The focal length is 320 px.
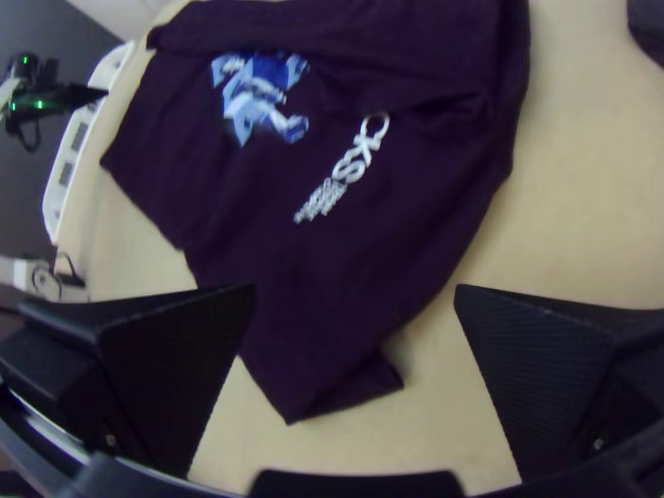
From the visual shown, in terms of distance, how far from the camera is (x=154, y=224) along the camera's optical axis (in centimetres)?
35.6

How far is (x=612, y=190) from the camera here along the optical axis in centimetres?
15.9

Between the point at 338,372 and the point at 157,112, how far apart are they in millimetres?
447

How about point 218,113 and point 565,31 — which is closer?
point 565,31

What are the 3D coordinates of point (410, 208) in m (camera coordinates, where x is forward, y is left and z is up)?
(0.209, -0.053, 0.027)

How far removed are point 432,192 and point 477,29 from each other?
13.9cm

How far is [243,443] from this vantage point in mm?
260

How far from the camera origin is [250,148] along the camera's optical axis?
0.961 ft

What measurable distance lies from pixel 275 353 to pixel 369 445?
104mm

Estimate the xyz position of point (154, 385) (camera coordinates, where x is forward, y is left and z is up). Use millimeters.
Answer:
(58, 40, -31)

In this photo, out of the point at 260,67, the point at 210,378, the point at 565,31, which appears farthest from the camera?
the point at 260,67

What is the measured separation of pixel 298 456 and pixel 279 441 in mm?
21

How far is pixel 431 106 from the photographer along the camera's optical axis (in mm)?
192

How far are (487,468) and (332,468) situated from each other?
0.123 m

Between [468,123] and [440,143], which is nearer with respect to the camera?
[468,123]

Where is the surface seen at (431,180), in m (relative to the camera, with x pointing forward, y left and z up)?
(0.204, -0.067, 0.046)

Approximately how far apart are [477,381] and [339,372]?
0.096m

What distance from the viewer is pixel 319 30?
0.818 feet

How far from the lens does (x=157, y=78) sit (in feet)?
1.430

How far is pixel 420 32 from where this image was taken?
0.655ft

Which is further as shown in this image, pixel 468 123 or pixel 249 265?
pixel 249 265

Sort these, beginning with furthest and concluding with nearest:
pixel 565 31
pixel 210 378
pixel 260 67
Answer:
1. pixel 260 67
2. pixel 565 31
3. pixel 210 378

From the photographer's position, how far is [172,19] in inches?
16.98
